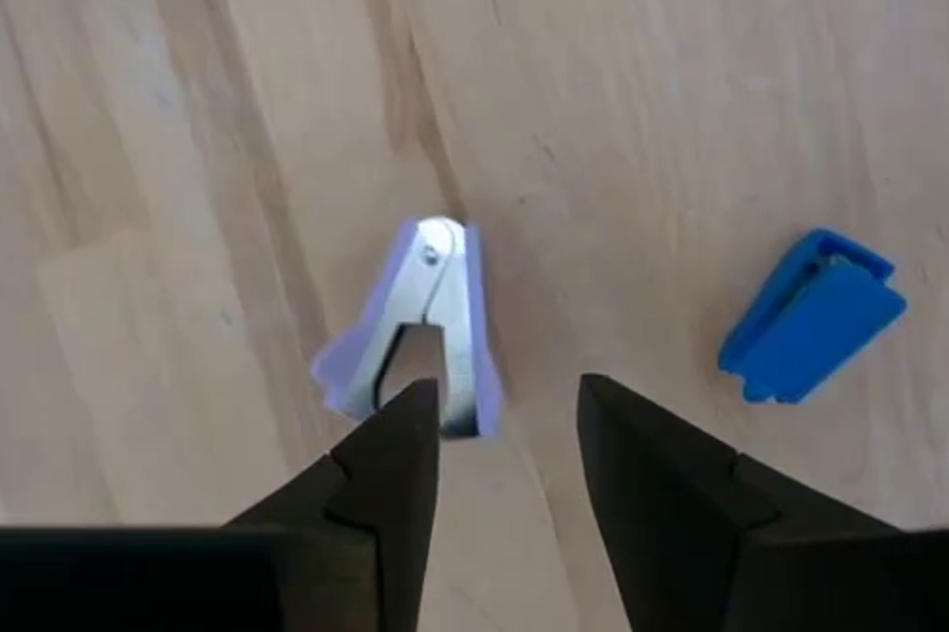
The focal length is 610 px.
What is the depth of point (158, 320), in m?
0.19
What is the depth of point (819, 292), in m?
0.12
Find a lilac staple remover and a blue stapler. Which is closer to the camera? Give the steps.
Lilac staple remover: at (457, 299), depth ≈ 15.0 cm
Blue stapler: at (811, 315), depth ≈ 12.2 cm
Depths: 12.2 < 15.0
Answer: blue stapler
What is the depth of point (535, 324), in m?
0.16
